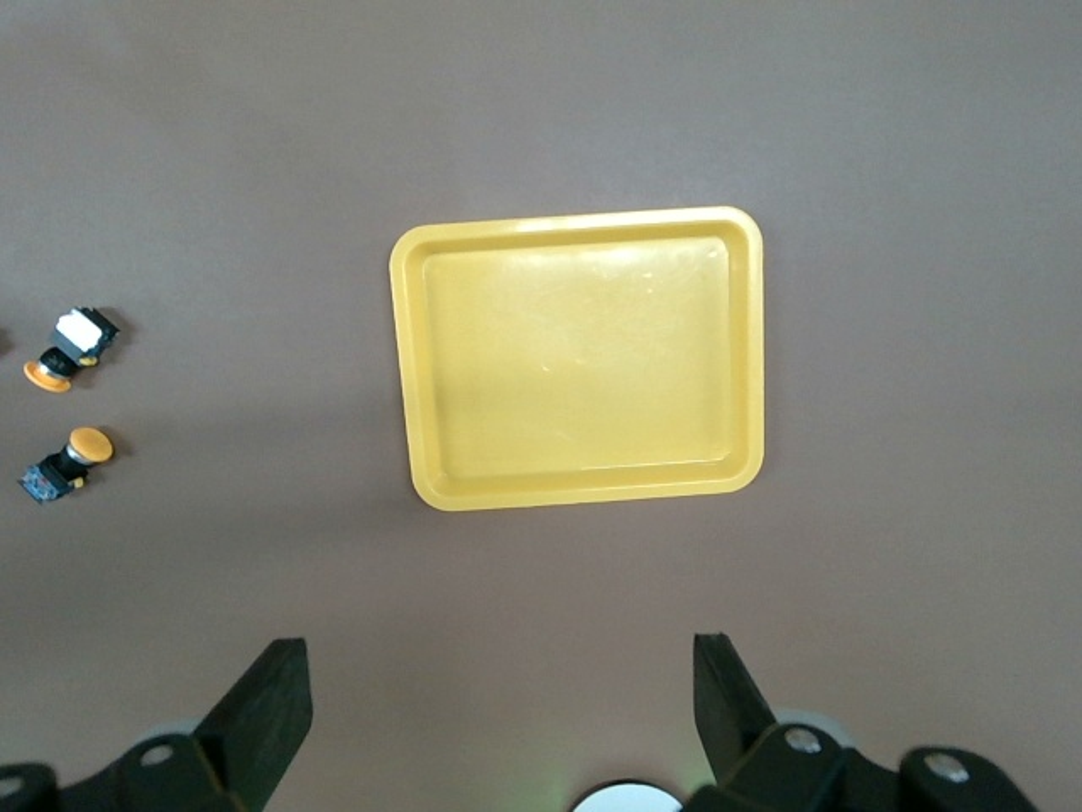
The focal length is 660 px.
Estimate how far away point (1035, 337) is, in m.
0.623
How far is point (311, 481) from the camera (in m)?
0.646
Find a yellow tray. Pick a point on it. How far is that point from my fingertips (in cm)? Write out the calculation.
Where the fingertips would meet: pixel (501, 647), depth ≈ 16.4 cm
Yellow tray: pixel (580, 359), depth ≈ 62.6 cm
Ahead = object depth - fingertip depth = 62.6 - 16.4 = 46.2 cm
Right of the fingertips ≈ 4.5 cm
Down from the fingertips ≈ -10.7 cm
Total distance = √(ahead² + right² + down²) = √(46.2² + 4.5² + (-10.7)²) = 47.6 cm
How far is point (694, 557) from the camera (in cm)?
66.3
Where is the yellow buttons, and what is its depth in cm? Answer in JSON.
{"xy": [70, 349], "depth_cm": 59.0}
